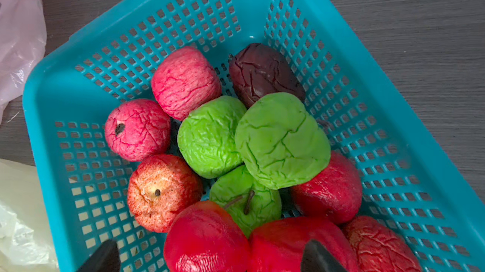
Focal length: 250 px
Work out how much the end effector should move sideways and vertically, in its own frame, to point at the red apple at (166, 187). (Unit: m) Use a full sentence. In the end effector's frame, pointing the fingers straight at the red apple at (166, 187) calls for a shift of 0.048 metres left and 0.075 metres down.
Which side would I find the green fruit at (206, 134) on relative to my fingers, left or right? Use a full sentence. Compared with the jaws, the green fruit at (206, 134) is off to the left.
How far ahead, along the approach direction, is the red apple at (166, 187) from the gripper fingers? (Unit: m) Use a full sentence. The remaining forward travel before the fingers are even with the red apple at (166, 187) is 0.111 metres.
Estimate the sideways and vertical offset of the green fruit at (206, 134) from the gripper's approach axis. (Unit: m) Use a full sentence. The alignment correction needed for the green fruit at (206, 134) in the gripper's own frame is 0.012 metres left and 0.030 metres down.
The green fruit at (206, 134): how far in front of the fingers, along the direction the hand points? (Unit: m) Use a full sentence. Measured along the approach axis, the fingertips are short of the green fruit at (206, 134) by 0.124 metres.
